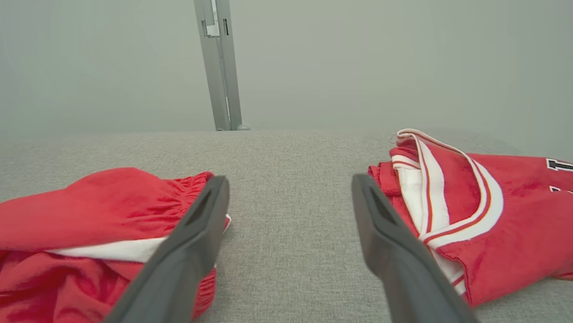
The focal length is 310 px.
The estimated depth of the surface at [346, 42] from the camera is 0.61m.
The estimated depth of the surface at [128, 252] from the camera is 0.19m.
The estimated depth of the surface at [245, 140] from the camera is 0.44m.
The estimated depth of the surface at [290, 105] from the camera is 0.67m.
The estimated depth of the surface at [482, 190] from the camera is 0.28m.
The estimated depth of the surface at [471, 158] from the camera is 0.31m.
